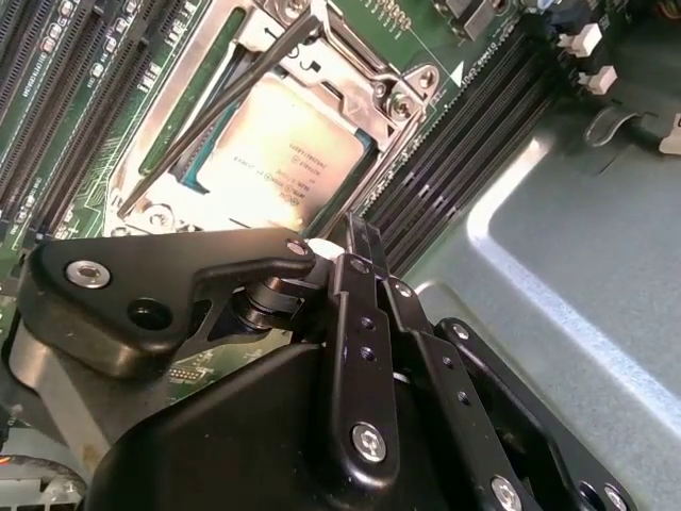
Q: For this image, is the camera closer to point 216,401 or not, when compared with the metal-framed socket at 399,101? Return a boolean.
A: true
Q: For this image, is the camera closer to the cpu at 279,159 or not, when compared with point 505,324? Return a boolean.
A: true
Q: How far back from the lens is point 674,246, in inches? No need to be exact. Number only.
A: 5
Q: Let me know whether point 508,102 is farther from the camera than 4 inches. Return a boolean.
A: true
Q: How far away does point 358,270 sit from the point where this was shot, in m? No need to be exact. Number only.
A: 0.12
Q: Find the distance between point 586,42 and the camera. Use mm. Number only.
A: 132
